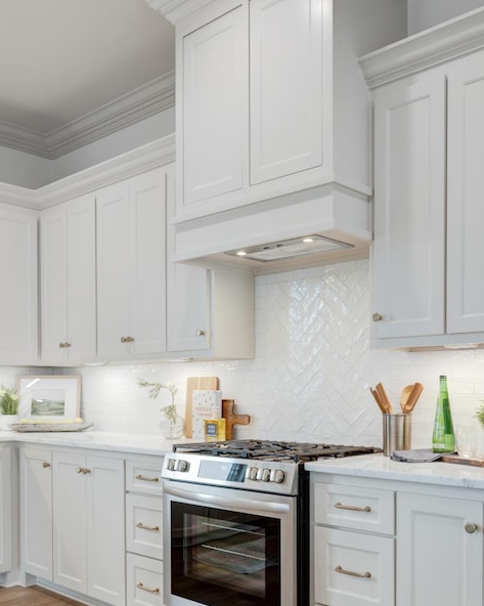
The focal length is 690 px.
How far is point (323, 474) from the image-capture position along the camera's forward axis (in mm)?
2569

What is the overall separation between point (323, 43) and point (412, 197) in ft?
2.26

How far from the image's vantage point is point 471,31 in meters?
2.56

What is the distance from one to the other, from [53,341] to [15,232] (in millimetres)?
765

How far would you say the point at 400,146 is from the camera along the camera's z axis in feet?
9.12

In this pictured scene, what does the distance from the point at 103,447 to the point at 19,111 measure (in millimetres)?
2444

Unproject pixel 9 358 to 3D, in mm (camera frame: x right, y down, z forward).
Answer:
(-1508, 363, 4483)

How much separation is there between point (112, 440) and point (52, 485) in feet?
1.57

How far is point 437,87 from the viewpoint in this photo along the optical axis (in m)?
2.69

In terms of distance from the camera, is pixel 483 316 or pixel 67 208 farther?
pixel 67 208

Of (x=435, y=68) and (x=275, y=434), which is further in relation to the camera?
(x=275, y=434)

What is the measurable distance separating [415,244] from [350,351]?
0.74 meters

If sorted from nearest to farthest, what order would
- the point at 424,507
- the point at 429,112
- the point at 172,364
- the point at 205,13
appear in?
the point at 424,507 < the point at 429,112 < the point at 205,13 < the point at 172,364

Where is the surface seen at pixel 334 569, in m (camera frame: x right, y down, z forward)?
(0.34, 0.99, 2.51)

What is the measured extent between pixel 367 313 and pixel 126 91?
2233 mm

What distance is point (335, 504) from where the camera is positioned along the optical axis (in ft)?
8.29

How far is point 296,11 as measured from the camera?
9.41ft

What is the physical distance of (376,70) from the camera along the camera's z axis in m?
2.85

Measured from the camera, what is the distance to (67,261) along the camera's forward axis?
4.45 m

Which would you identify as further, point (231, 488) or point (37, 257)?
point (37, 257)

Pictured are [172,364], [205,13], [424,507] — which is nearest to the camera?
[424,507]

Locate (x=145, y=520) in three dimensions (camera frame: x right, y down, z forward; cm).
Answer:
(-47, 106, 331)

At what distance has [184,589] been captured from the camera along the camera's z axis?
2950mm
